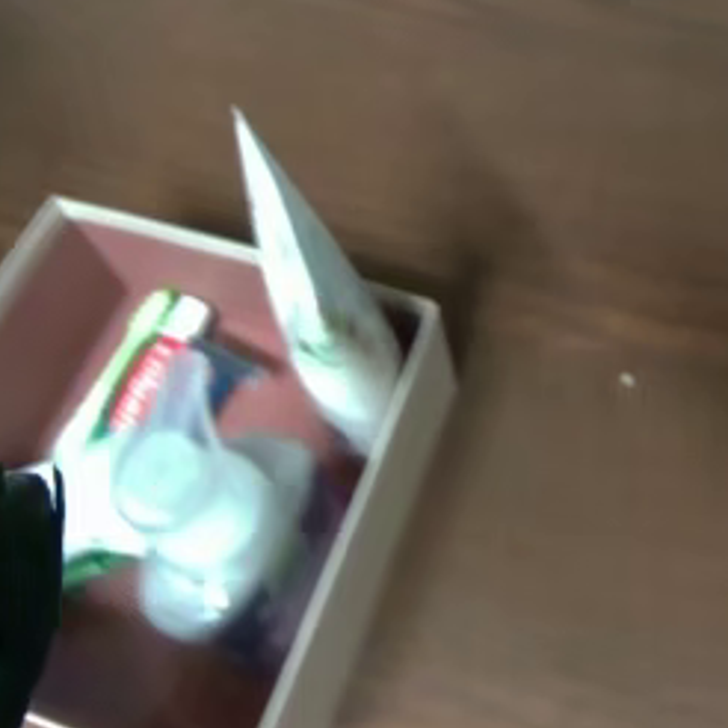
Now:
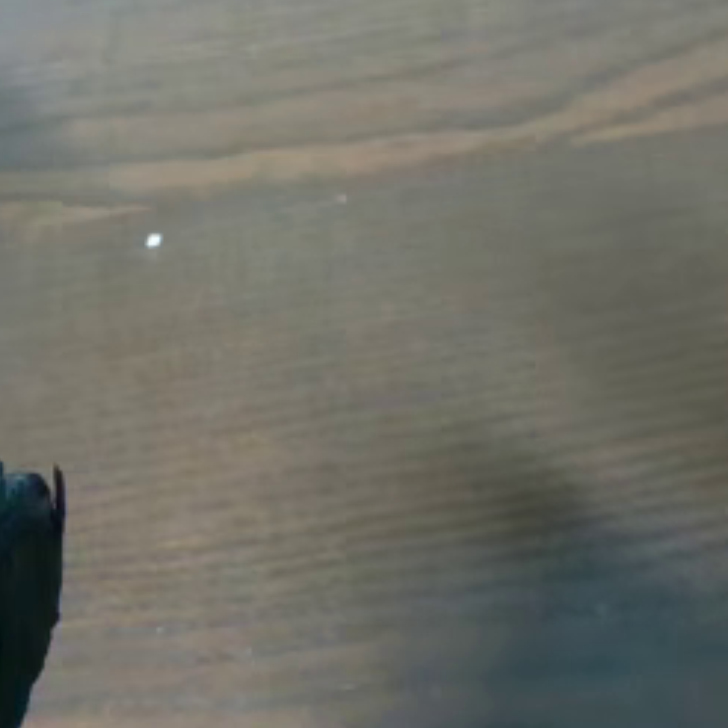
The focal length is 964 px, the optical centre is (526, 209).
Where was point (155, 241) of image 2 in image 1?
[629, 380]
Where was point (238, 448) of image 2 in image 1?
[679, 551]
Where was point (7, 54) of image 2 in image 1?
[524, 176]
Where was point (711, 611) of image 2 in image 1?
out of view
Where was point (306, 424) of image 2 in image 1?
[719, 549]
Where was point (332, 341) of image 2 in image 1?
out of view
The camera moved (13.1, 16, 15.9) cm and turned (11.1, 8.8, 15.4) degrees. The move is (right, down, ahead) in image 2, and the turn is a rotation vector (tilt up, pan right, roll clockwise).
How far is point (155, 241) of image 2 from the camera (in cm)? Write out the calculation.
Same point in image 1: (629, 380)
Lens distortion: small
With the camera's turn undone = (629, 380) rotated by (-11.1, -8.8, -15.4) degrees = (553, 562)
Shift in x = 553 - 155 = 398 px
Pixels from centre = 553 - 526 = 27 px
Depth = (focal length * move right - pixels from centre * move ahead) / shift = (964 * 13.1 - 27 * 15.9) / 398 = (12628.4 - 429.3) / 398 = 12199.1 / 398 = 30.7 cm
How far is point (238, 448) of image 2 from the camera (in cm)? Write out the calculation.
Same point in image 1: (679, 551)
Lens distortion: small
With the camera's turn undone = (679, 551) rotated by (-11.1, -8.8, -15.4) degrees = (655, 729)
Shift in x = 655 - 238 = 417 px
Pixels from centre = 655 - 526 = 129 px
Depth = (focal length * move right - pixels from centre * move ahead) / shift = (964 * 13.1 - 129 * 15.9) / 417 = (12628.4 - 2051.1) / 417 = 10577.3 / 417 = 25.4 cm
